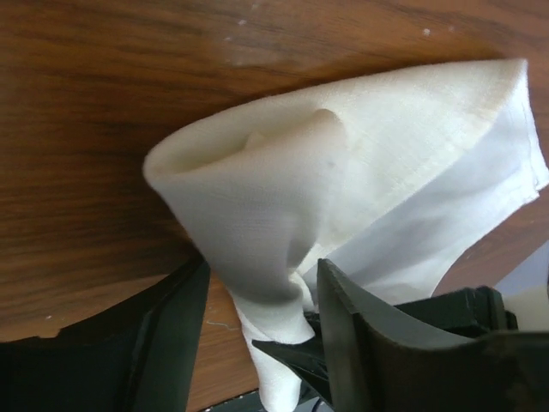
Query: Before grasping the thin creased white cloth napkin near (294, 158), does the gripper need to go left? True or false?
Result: false
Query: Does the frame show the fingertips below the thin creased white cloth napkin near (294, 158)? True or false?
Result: true
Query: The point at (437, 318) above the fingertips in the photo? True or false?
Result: false
